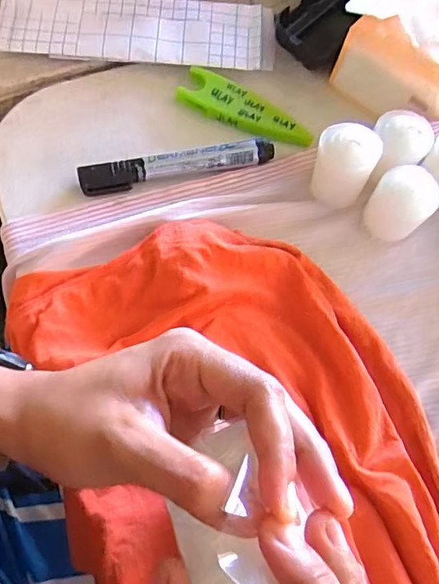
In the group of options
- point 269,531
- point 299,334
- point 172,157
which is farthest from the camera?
point 172,157

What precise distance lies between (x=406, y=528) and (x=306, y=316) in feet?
0.419

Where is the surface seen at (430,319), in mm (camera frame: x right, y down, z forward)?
(140, 18, 329)

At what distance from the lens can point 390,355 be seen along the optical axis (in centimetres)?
30.8

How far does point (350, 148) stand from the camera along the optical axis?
1.014ft

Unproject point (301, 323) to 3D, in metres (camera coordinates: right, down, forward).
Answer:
(0.051, 0.020, 0.305)

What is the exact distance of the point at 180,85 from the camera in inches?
14.74

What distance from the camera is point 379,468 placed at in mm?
273

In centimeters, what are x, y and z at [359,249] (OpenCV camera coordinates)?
(9.6, -2.9, 34.2)

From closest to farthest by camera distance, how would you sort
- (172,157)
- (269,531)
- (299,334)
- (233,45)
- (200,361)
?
(269,531)
(200,361)
(299,334)
(172,157)
(233,45)

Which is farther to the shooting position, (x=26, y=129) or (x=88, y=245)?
(x=26, y=129)

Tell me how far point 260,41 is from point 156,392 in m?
0.309

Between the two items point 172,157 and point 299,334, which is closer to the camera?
point 299,334

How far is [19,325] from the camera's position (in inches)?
11.39

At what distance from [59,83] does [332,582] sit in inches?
14.62

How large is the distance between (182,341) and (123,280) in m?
0.117

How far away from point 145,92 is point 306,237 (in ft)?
0.542

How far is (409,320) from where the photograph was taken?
0.327 m

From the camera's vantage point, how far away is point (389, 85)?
36.4cm

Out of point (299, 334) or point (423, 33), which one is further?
point (423, 33)

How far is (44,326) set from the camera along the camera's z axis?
0.289 meters

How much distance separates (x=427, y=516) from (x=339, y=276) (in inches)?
5.97

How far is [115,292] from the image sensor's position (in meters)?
0.300
